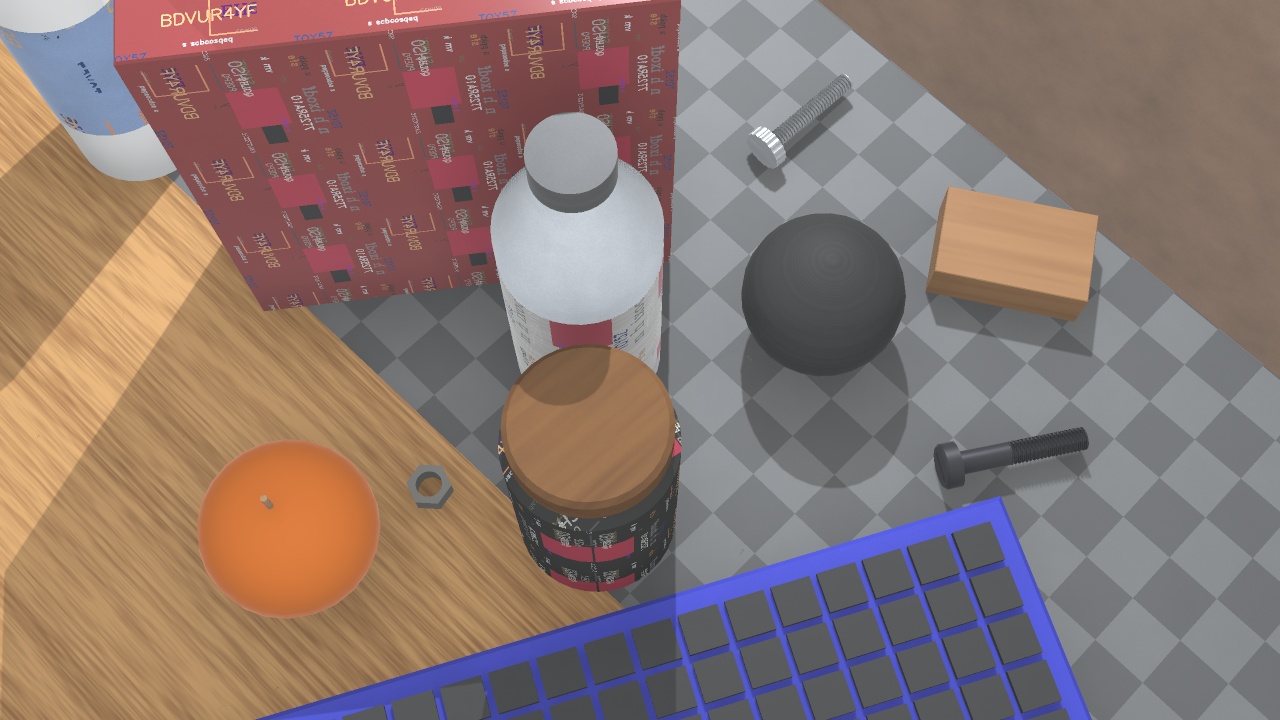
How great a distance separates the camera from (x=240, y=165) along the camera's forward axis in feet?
1.674

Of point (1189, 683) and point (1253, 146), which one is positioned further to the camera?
point (1253, 146)

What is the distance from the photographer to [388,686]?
553mm

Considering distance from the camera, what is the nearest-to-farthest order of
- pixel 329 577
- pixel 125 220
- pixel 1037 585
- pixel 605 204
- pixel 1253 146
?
pixel 605 204 < pixel 329 577 < pixel 1037 585 < pixel 125 220 < pixel 1253 146

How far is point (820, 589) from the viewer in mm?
566

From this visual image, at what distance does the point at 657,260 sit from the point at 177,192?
257 mm

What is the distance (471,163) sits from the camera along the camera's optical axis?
1.742 feet

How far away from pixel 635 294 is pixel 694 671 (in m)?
0.152

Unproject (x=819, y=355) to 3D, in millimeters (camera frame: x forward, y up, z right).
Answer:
(569, 2, 71)

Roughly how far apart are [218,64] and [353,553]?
188mm

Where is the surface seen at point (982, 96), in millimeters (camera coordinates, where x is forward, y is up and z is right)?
(997, 182, 237)

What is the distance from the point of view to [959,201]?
620mm

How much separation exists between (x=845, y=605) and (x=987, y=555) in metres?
0.060

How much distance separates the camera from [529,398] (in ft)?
1.583

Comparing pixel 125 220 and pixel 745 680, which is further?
pixel 125 220

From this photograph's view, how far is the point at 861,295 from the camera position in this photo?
1.836 ft

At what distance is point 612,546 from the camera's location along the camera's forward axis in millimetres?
509
